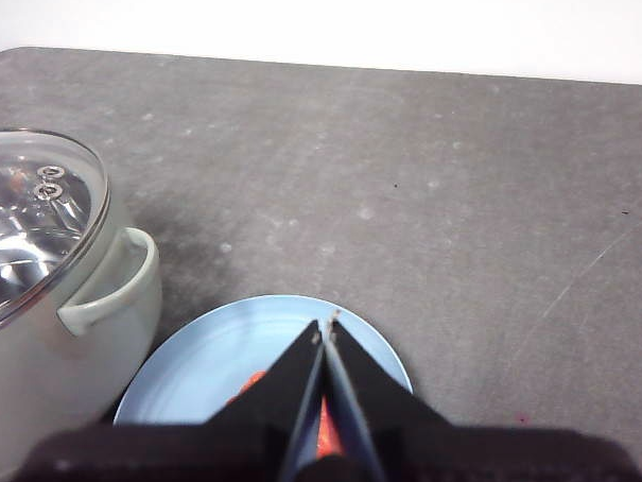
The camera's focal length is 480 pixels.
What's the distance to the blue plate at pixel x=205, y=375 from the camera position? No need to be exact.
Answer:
It's roughly 36 cm from the lens.
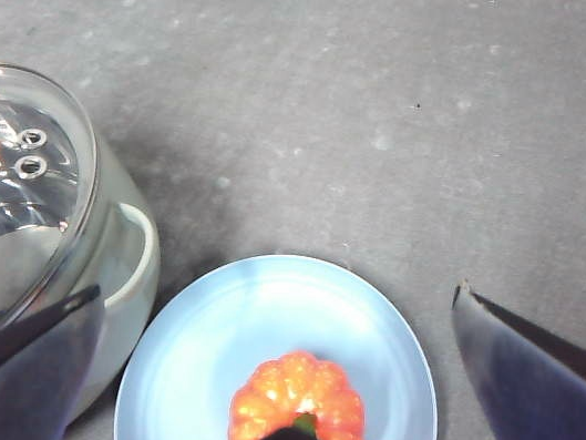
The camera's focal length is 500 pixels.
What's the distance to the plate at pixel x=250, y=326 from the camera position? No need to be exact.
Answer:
It's roughly 36 cm from the lens.
